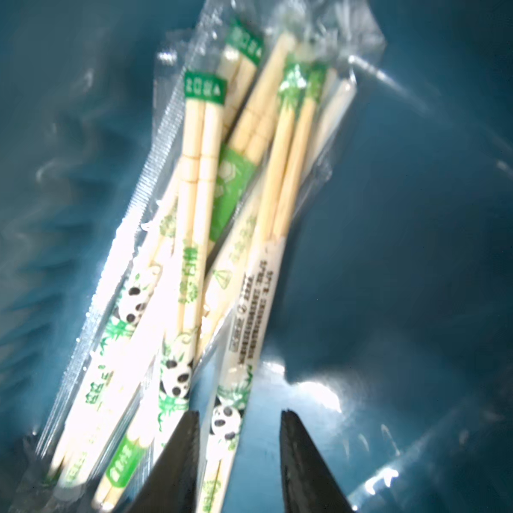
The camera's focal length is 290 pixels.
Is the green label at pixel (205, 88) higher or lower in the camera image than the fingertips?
higher
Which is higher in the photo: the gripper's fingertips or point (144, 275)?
point (144, 275)
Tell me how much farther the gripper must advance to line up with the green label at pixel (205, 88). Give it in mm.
22 millimeters
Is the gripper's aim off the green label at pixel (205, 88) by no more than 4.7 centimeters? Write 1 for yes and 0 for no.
0
